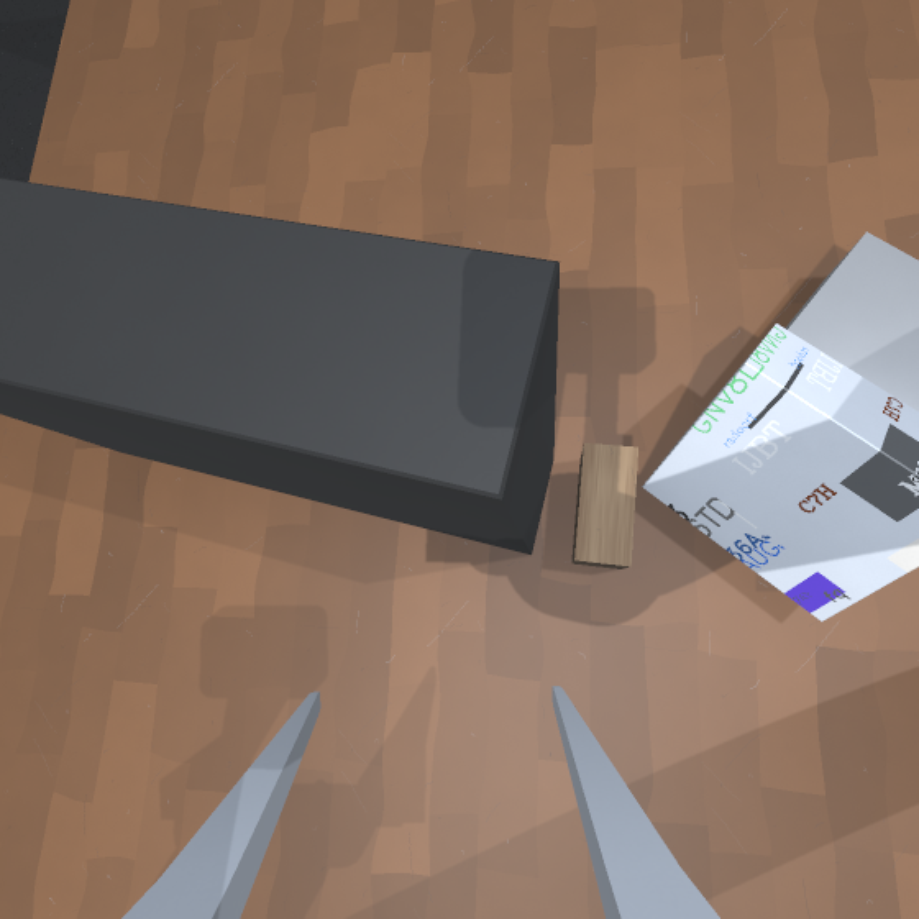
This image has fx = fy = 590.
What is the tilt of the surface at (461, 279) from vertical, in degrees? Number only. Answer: 90
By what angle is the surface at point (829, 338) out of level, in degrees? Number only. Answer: 0
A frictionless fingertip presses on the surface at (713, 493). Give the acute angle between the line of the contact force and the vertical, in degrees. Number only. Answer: 55
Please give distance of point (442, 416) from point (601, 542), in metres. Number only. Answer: 0.165
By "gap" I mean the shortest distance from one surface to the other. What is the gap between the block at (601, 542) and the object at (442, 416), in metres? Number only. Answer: 0.014
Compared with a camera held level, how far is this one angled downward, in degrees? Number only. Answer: 75
